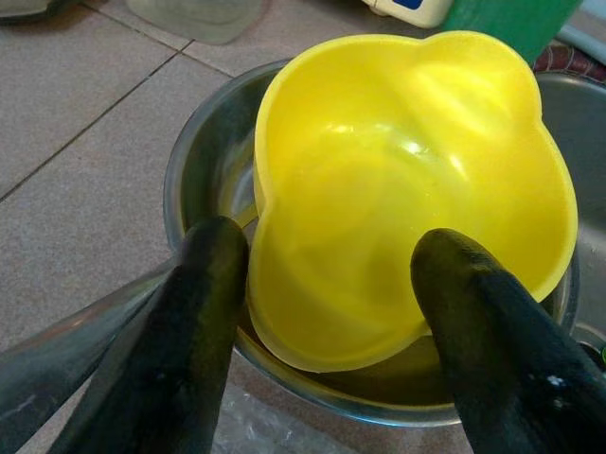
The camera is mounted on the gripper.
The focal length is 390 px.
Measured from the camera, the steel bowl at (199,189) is 15 cm away.
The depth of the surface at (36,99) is 19 cm.
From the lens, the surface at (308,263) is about 13 cm away.
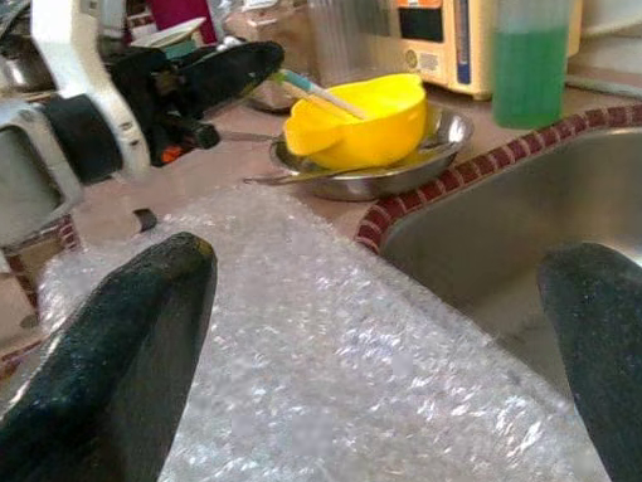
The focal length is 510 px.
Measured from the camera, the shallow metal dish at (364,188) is 37 cm away.
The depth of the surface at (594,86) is 48 cm.
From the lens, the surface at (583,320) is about 8 cm away.
